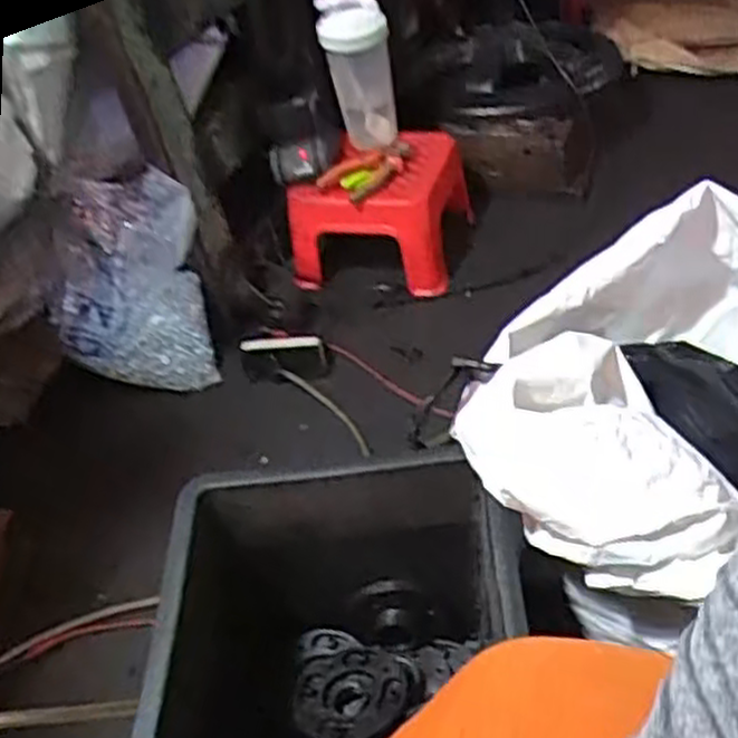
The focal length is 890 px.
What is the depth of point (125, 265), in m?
1.116
